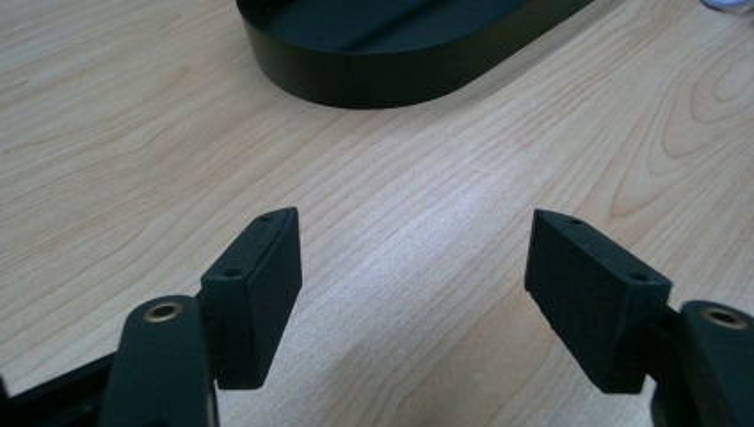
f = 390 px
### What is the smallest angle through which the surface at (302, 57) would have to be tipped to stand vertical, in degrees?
2

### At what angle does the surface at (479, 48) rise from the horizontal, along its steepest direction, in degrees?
88

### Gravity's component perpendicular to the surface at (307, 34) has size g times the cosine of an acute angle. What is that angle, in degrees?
1

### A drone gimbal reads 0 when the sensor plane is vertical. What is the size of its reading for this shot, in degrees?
55

